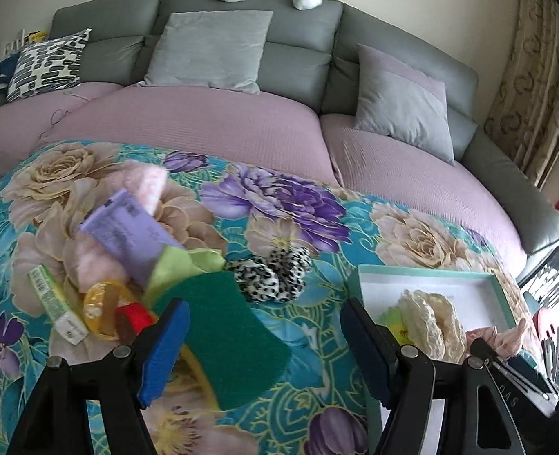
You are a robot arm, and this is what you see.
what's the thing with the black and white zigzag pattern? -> it's a cushion on the sofa.
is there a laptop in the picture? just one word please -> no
Which is nearer to us in this shot, the purple packet located at [130, 233] or the floral blanket located at [297, 425]? -> the floral blanket
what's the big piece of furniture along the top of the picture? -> it's a sofa with pink seats and a grey back.
Please give distance of the purple packet located at [130, 233] from the floral blanket located at [297, 425]. [millimeters] A rough figure will do. -> about 215mm
